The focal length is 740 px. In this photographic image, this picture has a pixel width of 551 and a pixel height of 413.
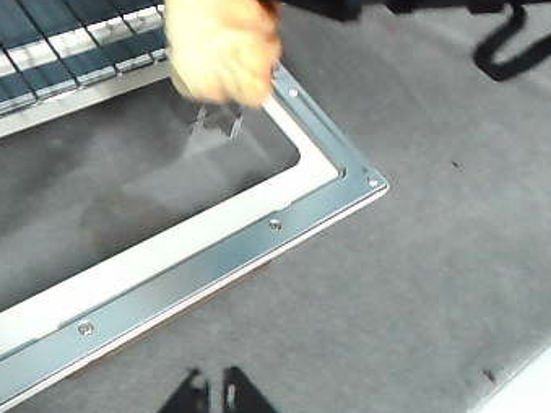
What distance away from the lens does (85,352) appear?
32.4 cm

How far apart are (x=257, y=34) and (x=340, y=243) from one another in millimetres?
188

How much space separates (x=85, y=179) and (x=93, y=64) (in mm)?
67

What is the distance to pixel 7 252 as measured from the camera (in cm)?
38.1

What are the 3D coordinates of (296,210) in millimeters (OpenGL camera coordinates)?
(12, -2, -413)

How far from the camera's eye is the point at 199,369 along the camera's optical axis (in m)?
0.386

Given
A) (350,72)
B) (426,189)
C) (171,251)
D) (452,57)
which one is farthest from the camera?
(452,57)

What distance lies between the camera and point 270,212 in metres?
0.408

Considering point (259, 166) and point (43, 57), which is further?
point (259, 166)

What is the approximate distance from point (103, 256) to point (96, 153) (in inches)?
2.76

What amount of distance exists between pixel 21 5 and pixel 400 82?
285 millimetres

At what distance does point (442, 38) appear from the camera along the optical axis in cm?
61.8

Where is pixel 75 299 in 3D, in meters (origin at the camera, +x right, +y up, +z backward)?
(-0.094, -0.044, -0.339)

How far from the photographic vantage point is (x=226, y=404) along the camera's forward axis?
0.103 meters

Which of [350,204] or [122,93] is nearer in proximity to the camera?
[350,204]

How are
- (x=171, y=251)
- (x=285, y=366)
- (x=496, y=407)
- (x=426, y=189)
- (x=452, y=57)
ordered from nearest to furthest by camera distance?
(x=171, y=251), (x=285, y=366), (x=496, y=407), (x=426, y=189), (x=452, y=57)

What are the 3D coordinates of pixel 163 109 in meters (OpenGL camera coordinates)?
(-0.073, 0.063, -0.474)

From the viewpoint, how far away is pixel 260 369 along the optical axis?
1.311ft

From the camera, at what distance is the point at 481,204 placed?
0.530 metres

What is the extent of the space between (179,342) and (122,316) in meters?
0.058

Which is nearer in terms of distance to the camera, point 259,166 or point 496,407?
point 496,407

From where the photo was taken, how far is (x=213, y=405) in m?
0.103

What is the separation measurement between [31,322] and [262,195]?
0.147 m
